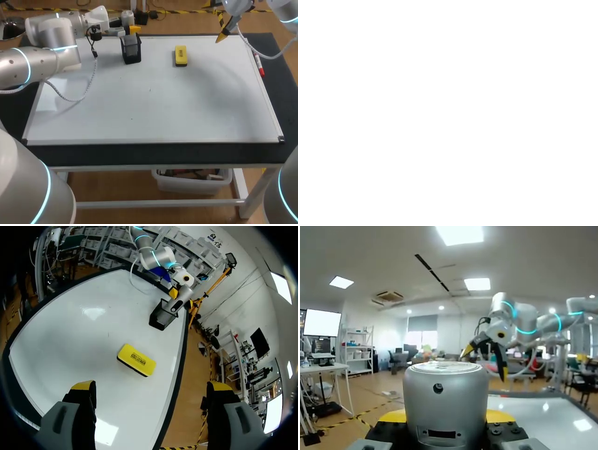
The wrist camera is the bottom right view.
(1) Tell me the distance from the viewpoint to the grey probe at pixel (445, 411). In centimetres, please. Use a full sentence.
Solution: The estimated depth of the grey probe at pixel (445, 411) from the camera is 6.0 centimetres.
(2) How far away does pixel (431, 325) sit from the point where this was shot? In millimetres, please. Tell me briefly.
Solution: Pixel (431, 325) sits 5356 millimetres from the camera.
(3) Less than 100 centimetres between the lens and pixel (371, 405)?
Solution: nope
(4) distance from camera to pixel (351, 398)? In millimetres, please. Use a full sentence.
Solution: In this image, the depth of pixel (351, 398) is roughly 1813 millimetres.
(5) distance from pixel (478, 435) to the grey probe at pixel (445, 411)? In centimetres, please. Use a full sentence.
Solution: The actual distance between pixel (478, 435) and the grey probe at pixel (445, 411) is close to 3.0 centimetres.
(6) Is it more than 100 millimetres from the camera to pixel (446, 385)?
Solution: nope
